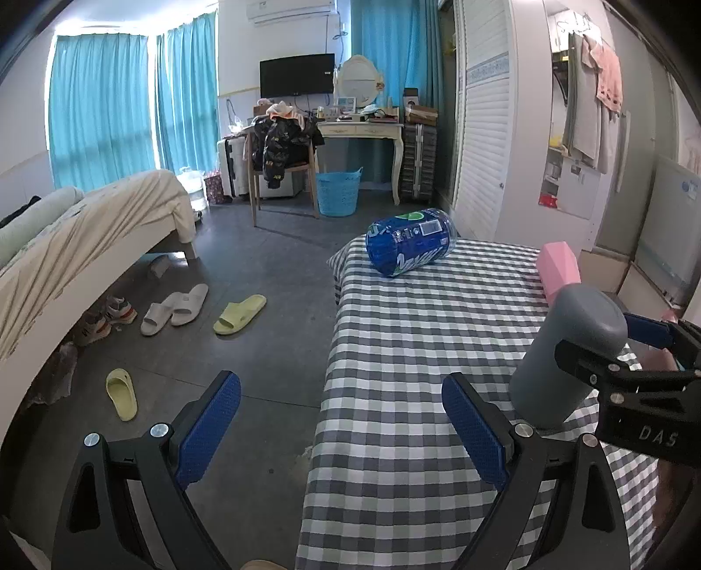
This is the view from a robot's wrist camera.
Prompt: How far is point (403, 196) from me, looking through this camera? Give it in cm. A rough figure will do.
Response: 217 cm

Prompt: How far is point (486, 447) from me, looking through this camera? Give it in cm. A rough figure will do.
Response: 7 cm

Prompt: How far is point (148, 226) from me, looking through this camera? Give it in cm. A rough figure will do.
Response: 102 cm

